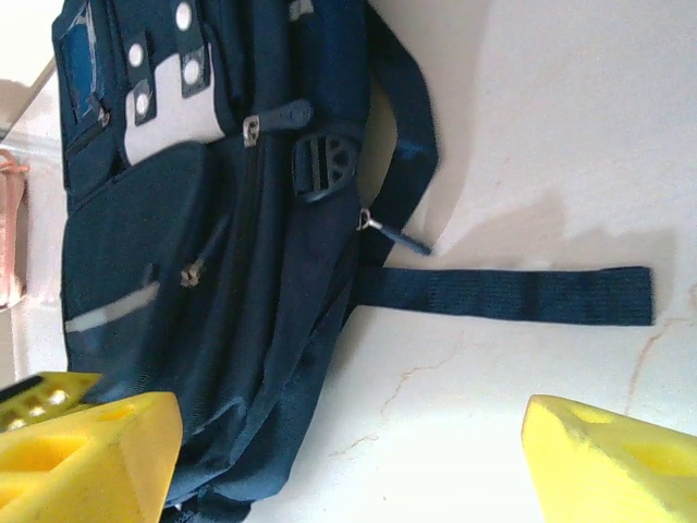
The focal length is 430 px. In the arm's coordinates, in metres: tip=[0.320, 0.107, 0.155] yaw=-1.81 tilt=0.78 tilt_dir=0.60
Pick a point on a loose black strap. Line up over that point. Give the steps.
Loose black strap: pixel (506, 294)
Spot straight below the gripper: (521, 339)
Gap right in the image ≈ -0.006 m
Gap up in the image ≈ 0.021 m
Image right, in the arm's axes = (cos(yaw), sin(yaw)) = (cos(-1.81), sin(-1.81)) = (-0.237, -0.972)
Image up, in the arm's axes = (-sin(yaw), cos(yaw)) = (0.972, -0.237)
Move = gap right × image right + gap up × image up = -0.006 × (-0.237, -0.972) + 0.021 × (0.972, -0.237) = (0.022, 0.001) m
Goal = tip + move = (0.320, 0.107) + (0.022, 0.001) = (0.342, 0.108) m
Length of the move = √(0.022² + 0.001²) = 0.022 m
Lined up before the move (within 0.02 m)? 0.022 ≥ 0.02, so no
